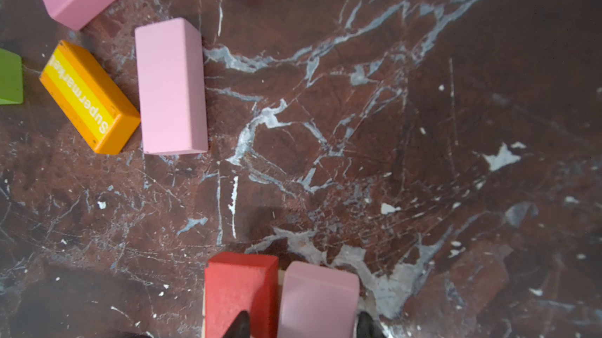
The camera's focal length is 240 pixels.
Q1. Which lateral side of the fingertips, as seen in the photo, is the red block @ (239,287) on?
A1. Left

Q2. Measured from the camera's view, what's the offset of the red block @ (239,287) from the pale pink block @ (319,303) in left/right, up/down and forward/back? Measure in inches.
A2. 1.3 inches left; 0.2 inches up; 0.2 inches forward

